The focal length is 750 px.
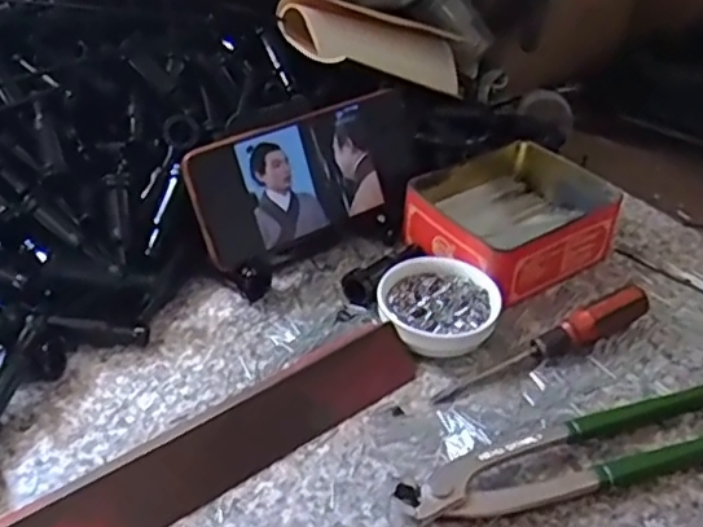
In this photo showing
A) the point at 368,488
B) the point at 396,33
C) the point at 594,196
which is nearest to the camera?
the point at 368,488

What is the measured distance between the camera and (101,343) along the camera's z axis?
44.7 centimetres

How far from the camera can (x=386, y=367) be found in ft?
1.44

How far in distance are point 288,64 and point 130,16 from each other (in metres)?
0.12

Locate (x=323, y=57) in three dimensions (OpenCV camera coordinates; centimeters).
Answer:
(-2.2, -15.9, 57.4)

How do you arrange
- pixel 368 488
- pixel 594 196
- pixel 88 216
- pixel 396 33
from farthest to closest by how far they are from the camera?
pixel 396 33 → pixel 594 196 → pixel 88 216 → pixel 368 488

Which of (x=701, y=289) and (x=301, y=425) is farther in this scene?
(x=701, y=289)

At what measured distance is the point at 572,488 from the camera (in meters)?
0.37

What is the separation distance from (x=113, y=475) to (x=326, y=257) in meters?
0.23

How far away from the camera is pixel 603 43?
0.80m

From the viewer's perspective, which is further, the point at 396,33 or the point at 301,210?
the point at 396,33

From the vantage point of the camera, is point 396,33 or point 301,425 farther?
point 396,33

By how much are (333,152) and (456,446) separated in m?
0.21

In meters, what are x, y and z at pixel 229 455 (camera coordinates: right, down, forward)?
(-0.061, 0.095, 0.375)

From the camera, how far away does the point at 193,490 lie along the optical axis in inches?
14.33

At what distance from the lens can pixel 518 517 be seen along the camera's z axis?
0.37 m

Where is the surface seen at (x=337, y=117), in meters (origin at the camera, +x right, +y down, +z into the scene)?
(-0.010, -0.100, 0.509)

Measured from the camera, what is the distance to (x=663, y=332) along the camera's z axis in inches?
18.75

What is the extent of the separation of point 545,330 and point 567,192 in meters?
0.14

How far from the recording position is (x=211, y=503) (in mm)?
368

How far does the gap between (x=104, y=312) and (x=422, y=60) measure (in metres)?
0.40

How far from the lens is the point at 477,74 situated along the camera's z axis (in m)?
0.79

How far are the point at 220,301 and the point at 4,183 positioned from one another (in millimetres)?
157
